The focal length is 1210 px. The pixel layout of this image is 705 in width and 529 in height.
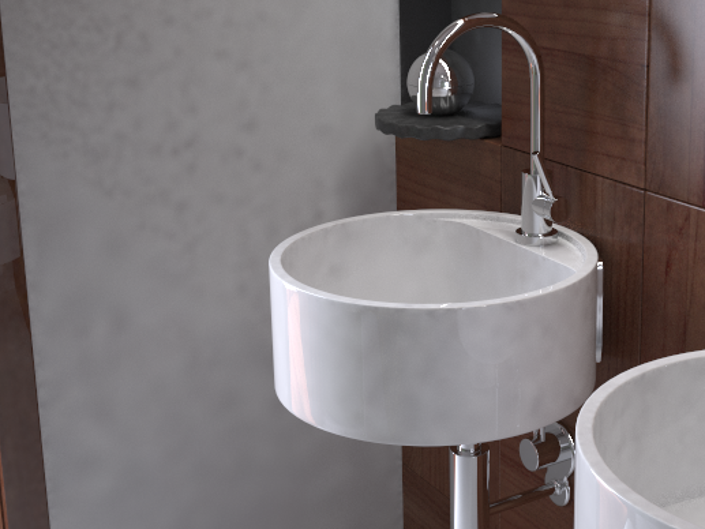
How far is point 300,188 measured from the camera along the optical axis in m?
1.95

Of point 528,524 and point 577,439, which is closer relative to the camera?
point 577,439

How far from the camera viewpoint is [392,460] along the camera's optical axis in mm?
2181

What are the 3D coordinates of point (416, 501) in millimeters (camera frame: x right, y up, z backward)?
(115, -415, -2165)

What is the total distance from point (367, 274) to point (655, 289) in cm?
43

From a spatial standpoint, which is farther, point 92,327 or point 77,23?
point 92,327

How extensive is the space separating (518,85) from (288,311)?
1.58ft

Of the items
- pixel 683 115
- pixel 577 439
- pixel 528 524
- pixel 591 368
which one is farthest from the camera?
pixel 528 524

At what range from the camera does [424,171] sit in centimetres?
194

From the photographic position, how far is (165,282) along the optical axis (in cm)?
189

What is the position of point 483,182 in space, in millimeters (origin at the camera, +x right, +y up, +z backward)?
(195, 123, -1790)

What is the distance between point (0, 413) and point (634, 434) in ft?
3.36

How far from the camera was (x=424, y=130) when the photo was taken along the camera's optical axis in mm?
1760

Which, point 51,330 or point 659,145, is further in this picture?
point 51,330

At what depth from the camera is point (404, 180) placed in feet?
6.59

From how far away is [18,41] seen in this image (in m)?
1.70

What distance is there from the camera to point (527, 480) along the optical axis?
71.7 inches

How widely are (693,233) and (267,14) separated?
78cm

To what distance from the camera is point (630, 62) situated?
144 centimetres

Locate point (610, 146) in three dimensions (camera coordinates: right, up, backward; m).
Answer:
(0.33, 0.15, -1.51)

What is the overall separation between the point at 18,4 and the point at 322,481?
939 mm

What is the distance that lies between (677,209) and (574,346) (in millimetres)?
205

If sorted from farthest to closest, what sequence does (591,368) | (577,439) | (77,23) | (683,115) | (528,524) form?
(528,524), (77,23), (591,368), (683,115), (577,439)
